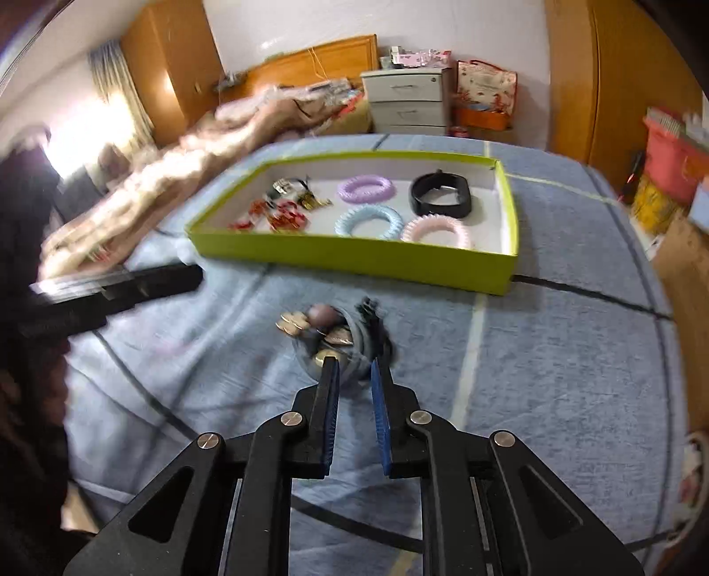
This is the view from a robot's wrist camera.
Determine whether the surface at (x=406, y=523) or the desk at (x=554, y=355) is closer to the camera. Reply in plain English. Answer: The surface at (x=406, y=523) is nearer the lens.
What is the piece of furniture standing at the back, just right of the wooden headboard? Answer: It is a grey drawer cabinet.
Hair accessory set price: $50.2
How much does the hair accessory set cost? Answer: $50.2
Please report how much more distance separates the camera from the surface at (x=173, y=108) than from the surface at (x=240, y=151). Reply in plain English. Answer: 29.4 in more distance.
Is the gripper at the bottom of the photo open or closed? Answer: The gripper is slightly open, with a small gap between its jaws.
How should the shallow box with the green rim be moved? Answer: Keep it level so nothing spills.
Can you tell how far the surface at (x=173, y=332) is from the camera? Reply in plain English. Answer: About 7.2 in.
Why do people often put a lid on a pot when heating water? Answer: A lid traps heat, so the water boils faster.
